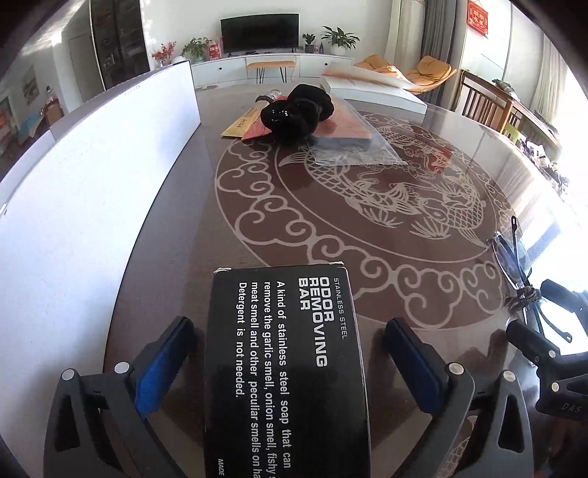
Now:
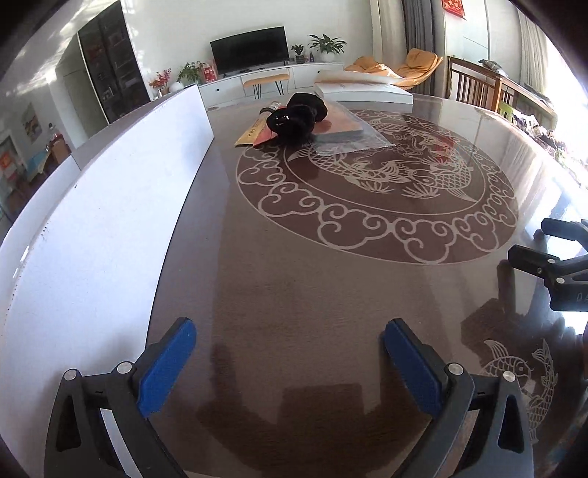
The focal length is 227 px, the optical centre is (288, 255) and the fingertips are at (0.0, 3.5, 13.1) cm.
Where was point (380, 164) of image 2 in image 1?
[387, 186]
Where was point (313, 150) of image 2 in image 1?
[310, 156]
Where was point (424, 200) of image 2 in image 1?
[433, 241]
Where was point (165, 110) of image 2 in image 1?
[151, 85]
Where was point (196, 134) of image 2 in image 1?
[179, 116]
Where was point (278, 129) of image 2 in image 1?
[273, 125]
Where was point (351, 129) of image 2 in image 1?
[359, 136]
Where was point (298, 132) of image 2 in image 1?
[296, 132]
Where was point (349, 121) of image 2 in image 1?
[357, 126]
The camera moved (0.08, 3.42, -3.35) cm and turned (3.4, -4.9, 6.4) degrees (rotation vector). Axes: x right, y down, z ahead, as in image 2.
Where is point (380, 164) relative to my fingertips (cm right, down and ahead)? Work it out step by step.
In image 1: (387, 186)
Lens distortion: too large to triangulate
Depth by eye ~ 21.2 cm
Right of the camera ~ 9.7 cm
Down from the camera ~ -9.6 cm
From the fingertips = (right, down, depth) - fingertips = (9.7, -9.6, 21.2) - (0.0, 3.5, 13.1) = (9.7, -13.1, 8.1) cm
Would closing now pinch that exact spot? no
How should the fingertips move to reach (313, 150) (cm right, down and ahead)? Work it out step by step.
In image 1: (310, 156)
Lens distortion: too large to triangulate
Depth by eye ~ 24.4 cm
Right of the camera ~ 2.9 cm
Down from the camera ~ -12.2 cm
From the fingertips = (right, down, depth) - fingertips = (2.9, -12.2, 24.4) - (0.0, 3.5, 13.1) = (2.9, -15.7, 11.3) cm
Would closing now pinch that exact spot? no
